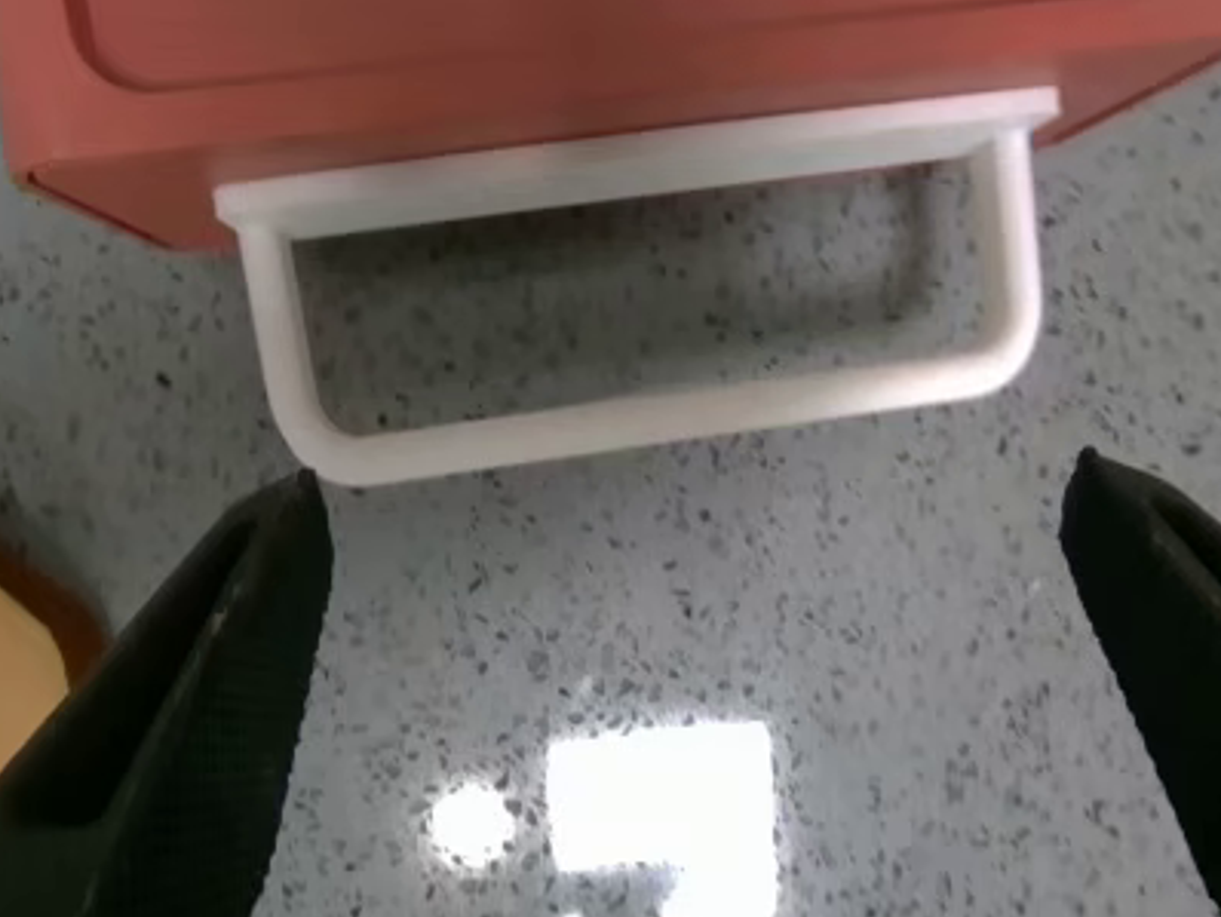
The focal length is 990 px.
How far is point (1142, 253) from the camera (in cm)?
23.9
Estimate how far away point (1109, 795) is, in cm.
25.3
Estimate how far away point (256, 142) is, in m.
0.14
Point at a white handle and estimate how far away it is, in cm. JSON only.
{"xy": [323, 203], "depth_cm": 16.7}
